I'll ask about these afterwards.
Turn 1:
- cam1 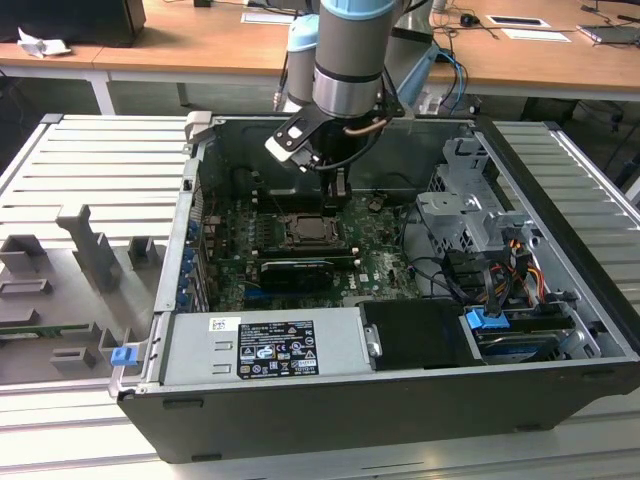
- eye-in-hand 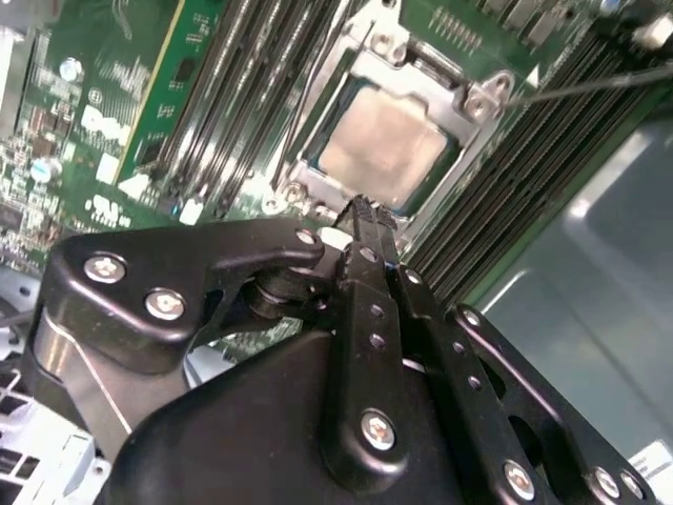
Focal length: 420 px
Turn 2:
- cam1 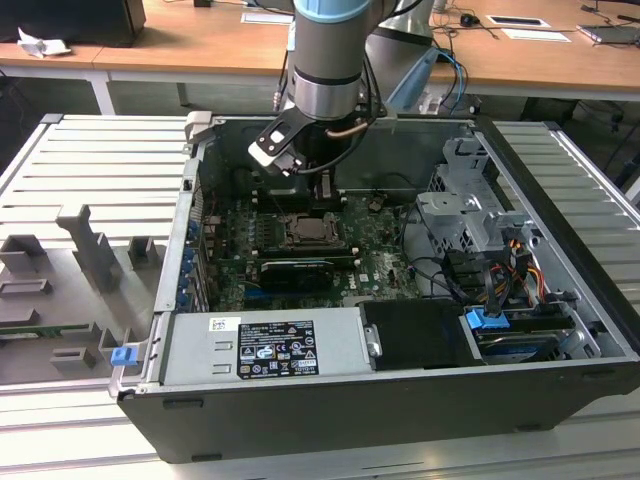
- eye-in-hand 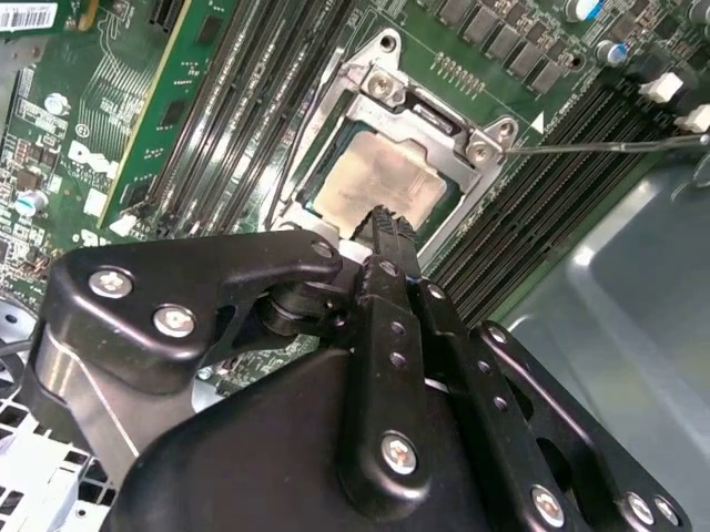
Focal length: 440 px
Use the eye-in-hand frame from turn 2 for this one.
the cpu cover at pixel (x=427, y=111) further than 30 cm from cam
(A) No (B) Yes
A
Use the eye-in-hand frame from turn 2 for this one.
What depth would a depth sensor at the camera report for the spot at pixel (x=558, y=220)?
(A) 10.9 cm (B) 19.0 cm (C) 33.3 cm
B
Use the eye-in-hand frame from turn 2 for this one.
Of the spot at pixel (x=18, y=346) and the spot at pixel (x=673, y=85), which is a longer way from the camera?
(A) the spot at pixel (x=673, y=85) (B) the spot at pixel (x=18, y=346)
B
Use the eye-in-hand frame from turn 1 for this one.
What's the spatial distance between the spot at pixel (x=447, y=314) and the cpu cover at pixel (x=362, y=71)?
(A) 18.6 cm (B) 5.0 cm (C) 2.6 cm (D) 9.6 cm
D
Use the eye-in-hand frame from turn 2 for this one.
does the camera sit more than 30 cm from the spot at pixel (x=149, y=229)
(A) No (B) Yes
A
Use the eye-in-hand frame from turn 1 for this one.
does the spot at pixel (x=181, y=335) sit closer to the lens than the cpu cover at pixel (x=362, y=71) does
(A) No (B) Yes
B
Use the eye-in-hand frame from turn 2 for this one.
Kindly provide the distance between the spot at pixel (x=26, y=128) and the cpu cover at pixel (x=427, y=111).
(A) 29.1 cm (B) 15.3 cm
B
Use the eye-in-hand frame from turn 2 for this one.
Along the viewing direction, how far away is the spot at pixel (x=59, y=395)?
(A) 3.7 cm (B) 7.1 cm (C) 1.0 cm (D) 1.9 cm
B
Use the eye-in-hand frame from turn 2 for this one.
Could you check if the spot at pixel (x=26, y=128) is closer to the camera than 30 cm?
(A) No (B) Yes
B
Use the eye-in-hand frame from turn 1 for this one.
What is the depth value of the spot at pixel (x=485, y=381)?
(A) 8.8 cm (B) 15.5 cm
A
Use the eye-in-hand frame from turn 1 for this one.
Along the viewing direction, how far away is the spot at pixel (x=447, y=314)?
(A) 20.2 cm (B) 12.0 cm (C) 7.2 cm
B
